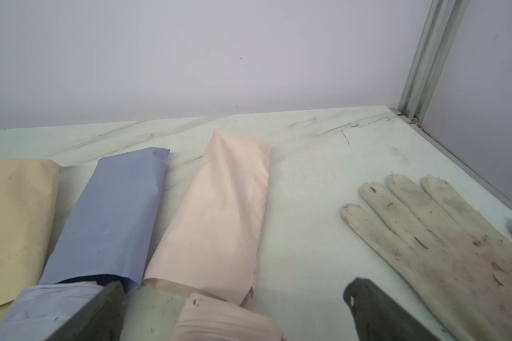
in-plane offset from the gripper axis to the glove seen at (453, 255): right by 0.173m, down by 0.062m
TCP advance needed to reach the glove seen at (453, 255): 0.079m
